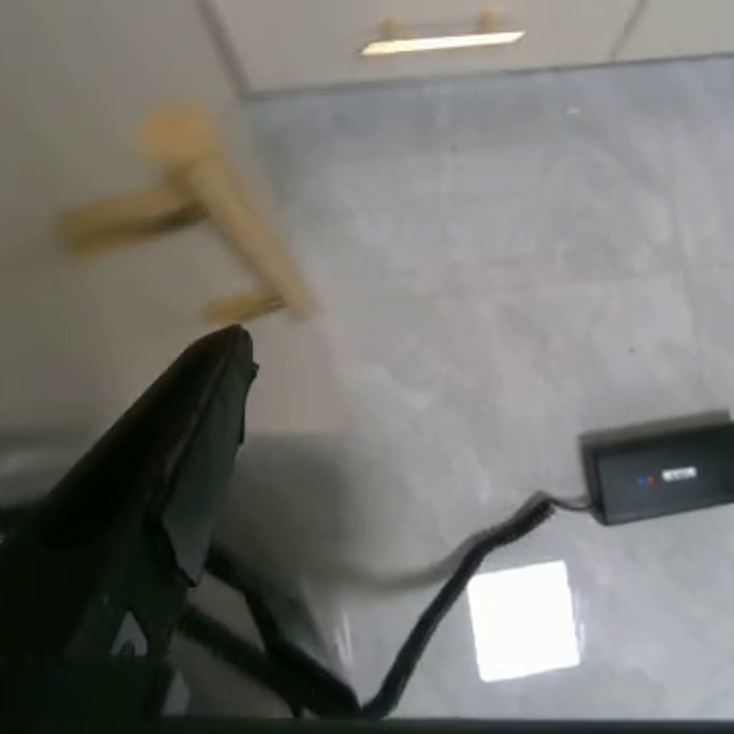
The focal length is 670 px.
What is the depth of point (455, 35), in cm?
66.7
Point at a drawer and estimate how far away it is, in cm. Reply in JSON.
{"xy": [300, 39], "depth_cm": 63.4}
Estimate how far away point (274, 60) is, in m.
0.66
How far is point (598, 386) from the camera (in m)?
0.85
